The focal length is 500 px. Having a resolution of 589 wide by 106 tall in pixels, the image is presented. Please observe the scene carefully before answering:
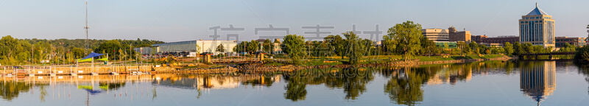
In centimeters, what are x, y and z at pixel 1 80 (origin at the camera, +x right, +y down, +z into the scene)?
(-3717, 350, 6316)

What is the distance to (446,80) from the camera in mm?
61406

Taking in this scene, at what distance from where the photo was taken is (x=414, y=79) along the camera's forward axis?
65.6 meters

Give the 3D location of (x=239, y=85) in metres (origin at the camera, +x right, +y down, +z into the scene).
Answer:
(-6.15, 3.67, 55.91)

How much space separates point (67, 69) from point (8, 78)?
828 cm

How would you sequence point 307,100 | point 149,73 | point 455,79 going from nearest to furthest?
point 307,100, point 455,79, point 149,73

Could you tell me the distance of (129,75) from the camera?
2862 inches

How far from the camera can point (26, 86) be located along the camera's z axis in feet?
182

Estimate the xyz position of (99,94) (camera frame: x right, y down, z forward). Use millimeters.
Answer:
(-19092, 4063, 48688)

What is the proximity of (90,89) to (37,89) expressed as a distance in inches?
215

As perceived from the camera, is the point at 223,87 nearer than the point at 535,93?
No

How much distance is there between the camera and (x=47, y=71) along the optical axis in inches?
2849

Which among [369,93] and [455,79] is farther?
[455,79]

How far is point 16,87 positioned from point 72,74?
57.1 feet

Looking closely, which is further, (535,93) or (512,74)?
(512,74)

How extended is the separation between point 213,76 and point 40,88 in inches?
901

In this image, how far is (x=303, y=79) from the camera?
2517 inches

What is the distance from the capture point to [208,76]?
70062 millimetres

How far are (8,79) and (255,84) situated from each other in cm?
3299

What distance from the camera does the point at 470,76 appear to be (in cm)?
6956

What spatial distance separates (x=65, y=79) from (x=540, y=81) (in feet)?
195

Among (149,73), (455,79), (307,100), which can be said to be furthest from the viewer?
(149,73)

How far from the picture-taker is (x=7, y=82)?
5994cm
